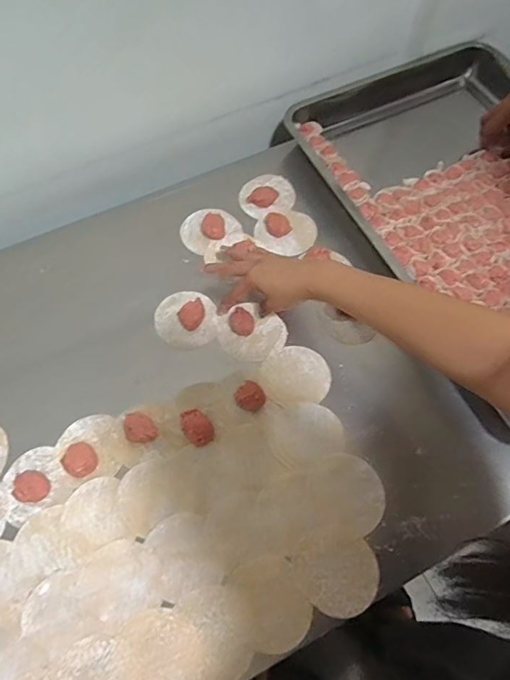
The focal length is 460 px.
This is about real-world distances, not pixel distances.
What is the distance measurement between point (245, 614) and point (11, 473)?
0.299 meters

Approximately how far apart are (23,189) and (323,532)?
30.90 inches

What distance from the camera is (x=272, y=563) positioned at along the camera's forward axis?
18.91 inches

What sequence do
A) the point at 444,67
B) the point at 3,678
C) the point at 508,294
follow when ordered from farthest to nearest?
the point at 444,67 → the point at 508,294 → the point at 3,678

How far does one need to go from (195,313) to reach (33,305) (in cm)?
40.0

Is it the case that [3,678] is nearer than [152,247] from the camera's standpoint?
Yes

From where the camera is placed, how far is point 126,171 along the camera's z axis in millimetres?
833

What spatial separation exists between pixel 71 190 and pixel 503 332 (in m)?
0.780

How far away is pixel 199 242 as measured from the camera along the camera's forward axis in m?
0.651

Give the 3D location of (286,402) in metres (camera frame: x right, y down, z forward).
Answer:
(0.038, 0.075, 0.552)

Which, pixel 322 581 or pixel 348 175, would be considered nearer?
pixel 322 581

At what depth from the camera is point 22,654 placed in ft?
1.460

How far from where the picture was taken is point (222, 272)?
1.946ft

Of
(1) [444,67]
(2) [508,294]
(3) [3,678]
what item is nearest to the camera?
(3) [3,678]

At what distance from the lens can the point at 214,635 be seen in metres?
0.453

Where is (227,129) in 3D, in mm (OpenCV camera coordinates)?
(-48, -362, 782)

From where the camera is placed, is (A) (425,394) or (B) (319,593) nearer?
(B) (319,593)

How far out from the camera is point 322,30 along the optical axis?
29.09 inches

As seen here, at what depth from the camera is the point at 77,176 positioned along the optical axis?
842mm

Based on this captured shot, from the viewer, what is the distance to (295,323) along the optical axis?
598mm

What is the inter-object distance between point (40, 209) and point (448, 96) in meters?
0.752

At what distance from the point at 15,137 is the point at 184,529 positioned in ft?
2.401

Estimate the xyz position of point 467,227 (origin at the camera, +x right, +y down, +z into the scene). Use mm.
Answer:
(290, -155, 626)
